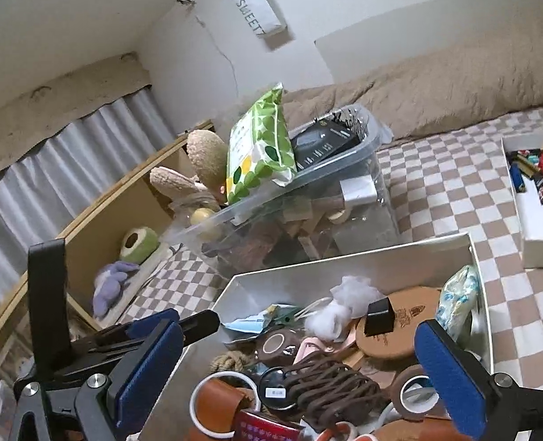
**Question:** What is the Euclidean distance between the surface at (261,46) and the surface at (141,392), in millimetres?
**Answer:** 1211

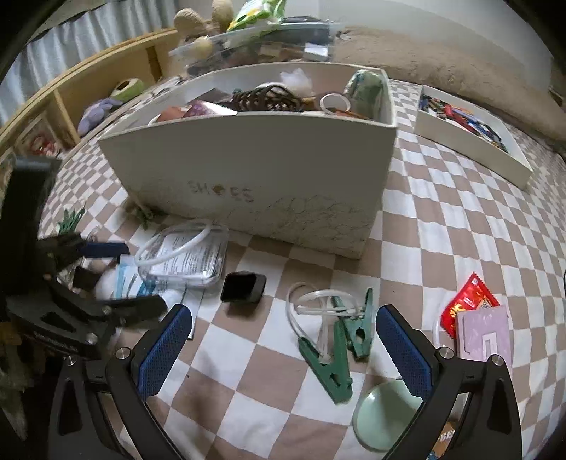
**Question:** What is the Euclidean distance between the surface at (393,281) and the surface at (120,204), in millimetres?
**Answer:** 357

